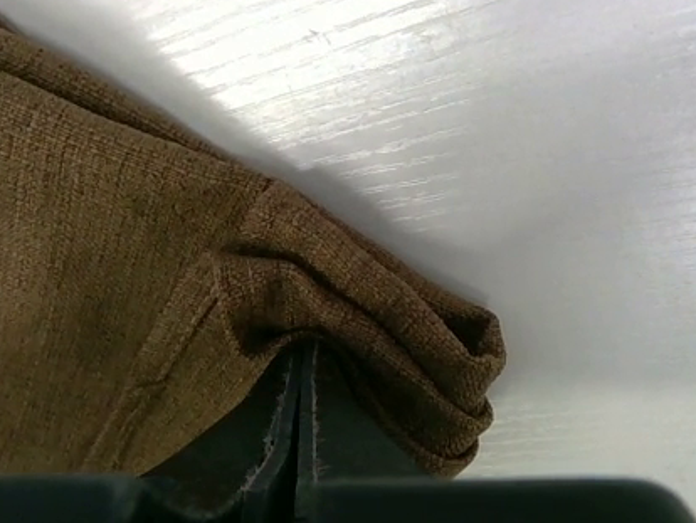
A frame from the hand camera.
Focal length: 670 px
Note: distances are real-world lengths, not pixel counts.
Q1. Measure the straight-line distance from the spot at (179, 66) to the spot at (59, 325). Reply in plain English.
A1. The segment joining the spot at (179, 66) and the spot at (59, 325) has a length of 7.6 cm.

Q2. Measure the straight-line distance from the spot at (434, 76) to the spot at (353, 211). Reply in plain English.
A2. The segment joining the spot at (434, 76) and the spot at (353, 211) has a length of 3.3 cm.

Q3. Measure the straight-line distance from the spot at (592, 449) to the spot at (121, 123). Reply in plain English.
A3. The segment joining the spot at (592, 449) and the spot at (121, 123) has a length of 12.6 cm.

